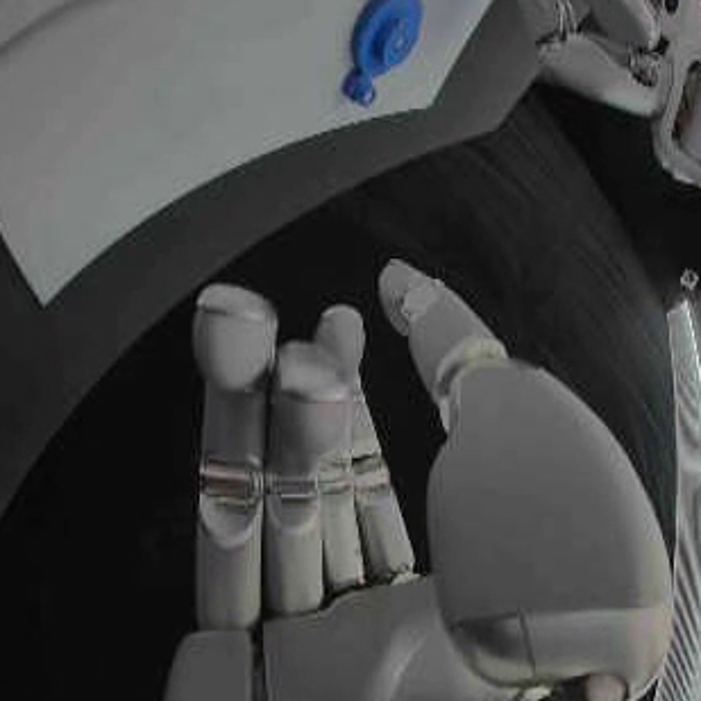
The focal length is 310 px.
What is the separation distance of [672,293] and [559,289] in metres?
2.167

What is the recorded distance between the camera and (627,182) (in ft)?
5.782

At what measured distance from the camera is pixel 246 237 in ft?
0.908

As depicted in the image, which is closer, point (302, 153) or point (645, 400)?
point (302, 153)

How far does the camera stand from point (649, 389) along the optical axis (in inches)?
48.15

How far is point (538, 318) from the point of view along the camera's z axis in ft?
3.181

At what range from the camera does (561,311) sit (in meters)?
1.043

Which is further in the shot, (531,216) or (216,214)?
(531,216)

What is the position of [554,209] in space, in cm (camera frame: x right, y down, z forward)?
(101.0, -62.4, 130.1)

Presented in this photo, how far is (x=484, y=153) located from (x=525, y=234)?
35.6cm

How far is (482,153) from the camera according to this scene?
46.30 inches

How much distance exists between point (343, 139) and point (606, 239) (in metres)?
2.149

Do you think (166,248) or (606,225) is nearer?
(166,248)

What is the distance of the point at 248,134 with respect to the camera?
0.610 ft

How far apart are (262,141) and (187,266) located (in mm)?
97

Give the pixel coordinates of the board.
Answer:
[153,89]

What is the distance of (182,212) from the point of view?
19.5cm

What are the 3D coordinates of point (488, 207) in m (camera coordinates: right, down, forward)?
(0.506, -0.456, 1.059)
